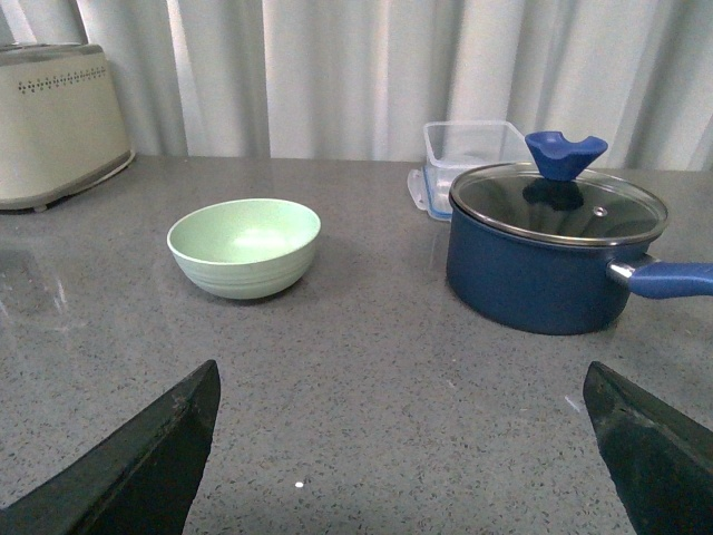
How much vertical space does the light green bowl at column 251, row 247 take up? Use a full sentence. The light green bowl at column 251, row 247 rises 2.2 inches from the table.
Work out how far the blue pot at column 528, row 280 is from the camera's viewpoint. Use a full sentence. From the lens, the blue pot at column 528, row 280 is about 13.1 inches away.
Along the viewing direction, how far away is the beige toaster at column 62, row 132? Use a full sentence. Measured from the camera, the beige toaster at column 62, row 132 is 22.8 inches away.
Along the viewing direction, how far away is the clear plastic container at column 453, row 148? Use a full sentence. From the viewpoint of this photo, the clear plastic container at column 453, row 148 is 28.8 inches away.
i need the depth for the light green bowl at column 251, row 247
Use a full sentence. From the lens, the light green bowl at column 251, row 247 is about 17.8 inches away.
